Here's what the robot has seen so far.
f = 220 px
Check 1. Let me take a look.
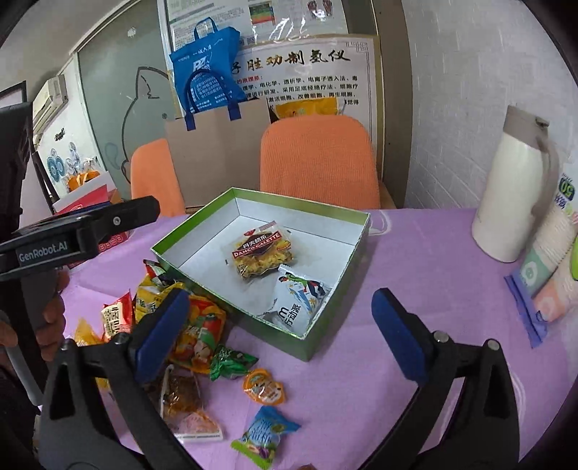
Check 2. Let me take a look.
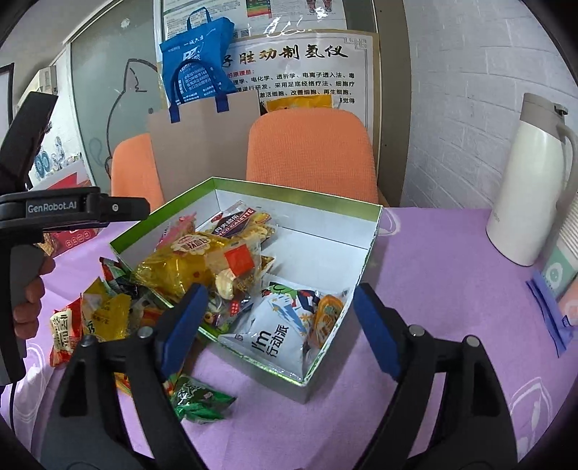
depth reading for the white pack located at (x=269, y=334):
15.9 cm
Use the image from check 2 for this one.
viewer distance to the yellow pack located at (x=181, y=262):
17.2 cm
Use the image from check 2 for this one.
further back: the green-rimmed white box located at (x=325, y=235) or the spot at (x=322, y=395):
the green-rimmed white box located at (x=325, y=235)
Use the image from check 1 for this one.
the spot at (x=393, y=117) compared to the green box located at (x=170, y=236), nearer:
the green box located at (x=170, y=236)
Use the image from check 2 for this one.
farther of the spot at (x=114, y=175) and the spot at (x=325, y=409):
the spot at (x=114, y=175)
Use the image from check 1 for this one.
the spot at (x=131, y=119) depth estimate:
100.6 cm
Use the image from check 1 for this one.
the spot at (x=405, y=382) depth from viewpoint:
16.7 cm
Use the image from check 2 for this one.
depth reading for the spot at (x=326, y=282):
24.3 cm
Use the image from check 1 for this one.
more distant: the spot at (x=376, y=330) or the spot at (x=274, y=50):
the spot at (x=274, y=50)
